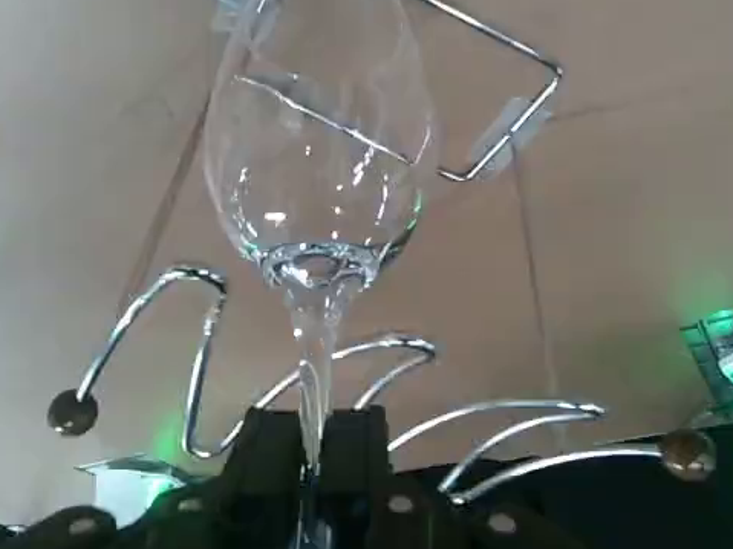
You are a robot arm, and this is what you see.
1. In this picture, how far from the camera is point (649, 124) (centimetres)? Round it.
Maybe 41 centimetres.
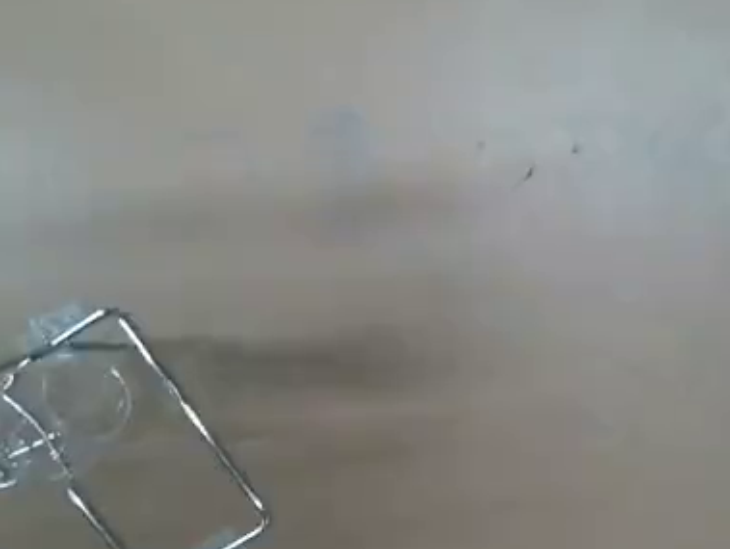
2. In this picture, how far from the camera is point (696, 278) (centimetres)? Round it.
Maybe 49 centimetres.
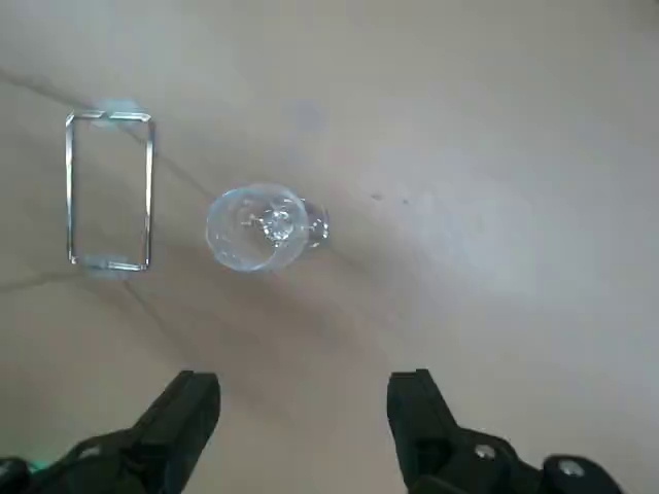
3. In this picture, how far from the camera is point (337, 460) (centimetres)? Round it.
Maybe 53 centimetres.
